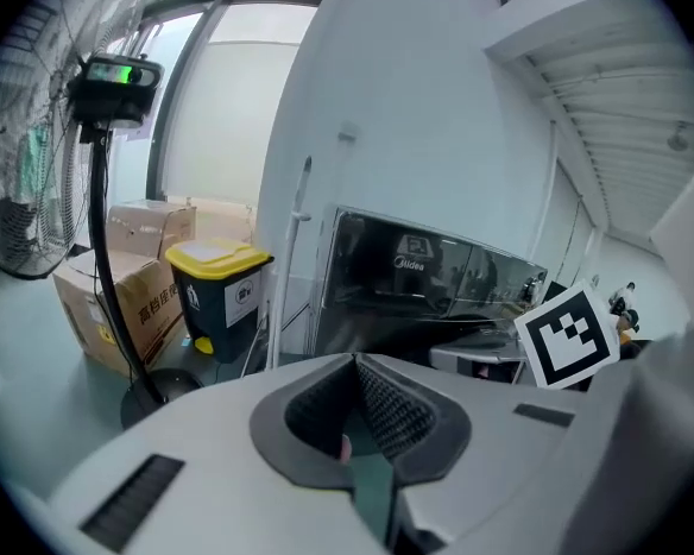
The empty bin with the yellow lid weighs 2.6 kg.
Tell me the distance from the camera to the machine at pixel (431, 279). A rough figure will do.
About 10 inches.
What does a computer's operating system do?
It manages the computer's hardware and lets other programs run.
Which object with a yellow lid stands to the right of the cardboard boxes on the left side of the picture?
A trash bin
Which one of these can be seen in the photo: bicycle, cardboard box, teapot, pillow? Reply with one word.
Box
Depth ordering question: the spot at (479, 297) in front of the spot at (445, 205) relative to the camera?
Yes.
The spot at (489, 240) is how far from the camera? A rough figure will do.
About 47 inches.
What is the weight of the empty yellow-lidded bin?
2.6 kg
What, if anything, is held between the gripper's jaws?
The gripper doesn't appear to be holding anything.
